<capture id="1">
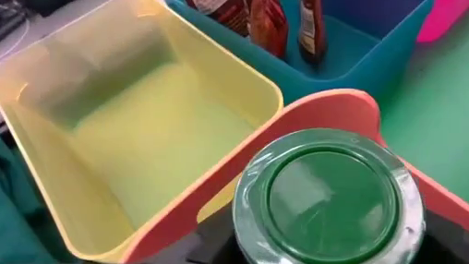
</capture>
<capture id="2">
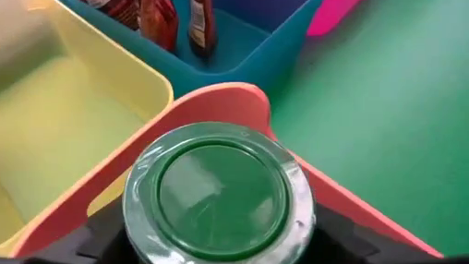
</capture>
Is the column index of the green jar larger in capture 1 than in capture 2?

yes

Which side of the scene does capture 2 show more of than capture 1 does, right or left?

right

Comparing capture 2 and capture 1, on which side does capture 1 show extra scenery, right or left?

left

